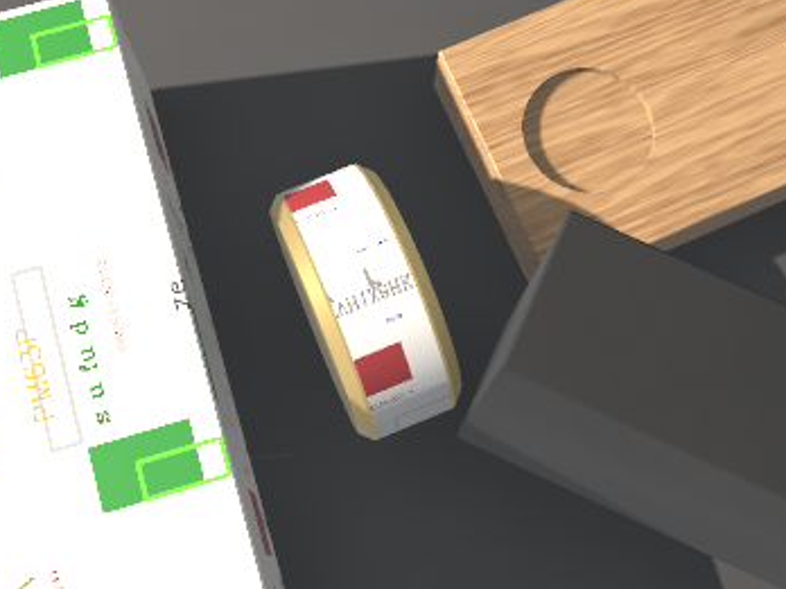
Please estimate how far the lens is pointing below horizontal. around 78°
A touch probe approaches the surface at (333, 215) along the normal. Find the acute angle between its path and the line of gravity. around 30°
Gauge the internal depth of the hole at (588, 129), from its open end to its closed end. around 4mm
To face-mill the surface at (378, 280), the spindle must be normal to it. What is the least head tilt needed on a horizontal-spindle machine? around 84°
